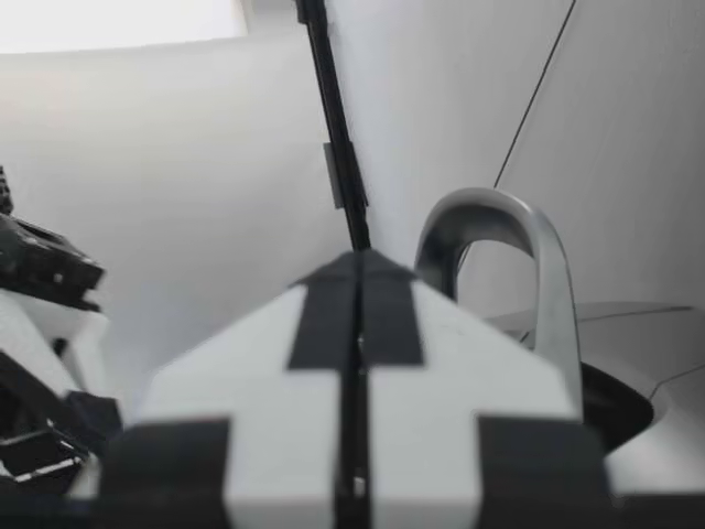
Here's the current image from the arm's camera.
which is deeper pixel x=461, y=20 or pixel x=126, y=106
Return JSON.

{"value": "pixel x=126, y=106"}

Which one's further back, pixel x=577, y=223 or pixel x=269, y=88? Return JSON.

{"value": "pixel x=269, y=88"}

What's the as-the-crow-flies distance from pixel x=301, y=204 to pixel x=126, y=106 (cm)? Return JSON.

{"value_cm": 24.9}

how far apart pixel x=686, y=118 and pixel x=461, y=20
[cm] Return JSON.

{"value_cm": 23.9}

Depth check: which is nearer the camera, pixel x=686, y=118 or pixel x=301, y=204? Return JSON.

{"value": "pixel x=686, y=118"}

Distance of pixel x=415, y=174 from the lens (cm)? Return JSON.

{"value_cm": 71.4}

